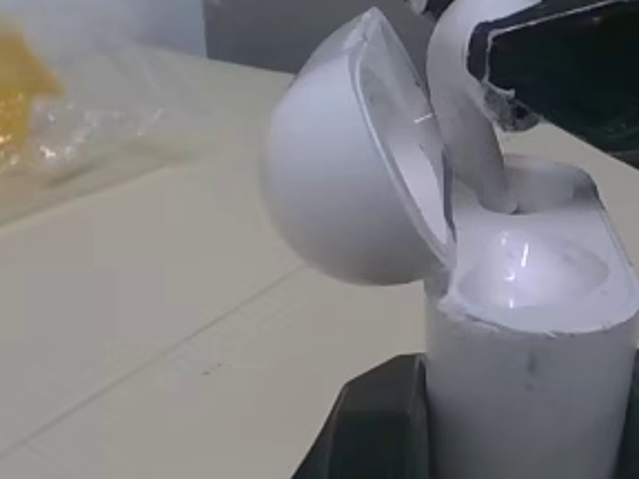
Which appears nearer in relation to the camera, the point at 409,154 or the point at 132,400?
the point at 409,154

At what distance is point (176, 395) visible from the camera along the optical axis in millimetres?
320

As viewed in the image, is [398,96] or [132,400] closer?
[398,96]

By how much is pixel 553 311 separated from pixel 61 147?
1.537 feet

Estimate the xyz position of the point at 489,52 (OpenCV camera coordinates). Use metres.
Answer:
(0.016, -0.018, 0.082)

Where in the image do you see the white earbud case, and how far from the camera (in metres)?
[533, 373], 0.074 metres

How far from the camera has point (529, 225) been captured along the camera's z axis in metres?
0.08

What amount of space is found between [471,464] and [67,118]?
18.46 inches

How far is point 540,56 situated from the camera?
3.19 inches

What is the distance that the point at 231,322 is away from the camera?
0.37 meters

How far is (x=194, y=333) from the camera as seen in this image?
0.36 meters

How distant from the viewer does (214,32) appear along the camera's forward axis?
2.994 ft

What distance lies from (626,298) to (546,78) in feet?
0.07

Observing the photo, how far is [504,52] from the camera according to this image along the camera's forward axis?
82 millimetres

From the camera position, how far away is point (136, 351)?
1.144ft

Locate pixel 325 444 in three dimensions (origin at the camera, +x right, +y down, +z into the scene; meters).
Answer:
(0.000, 0.018, 0.076)
